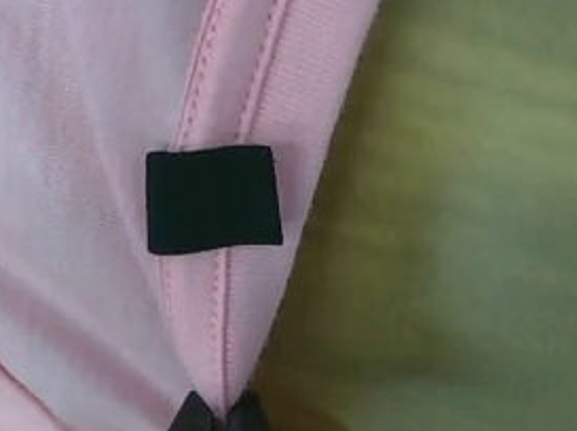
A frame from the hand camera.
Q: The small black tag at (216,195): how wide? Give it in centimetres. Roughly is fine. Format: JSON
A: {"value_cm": 2}
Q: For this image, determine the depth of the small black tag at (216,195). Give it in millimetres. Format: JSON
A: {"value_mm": 128}
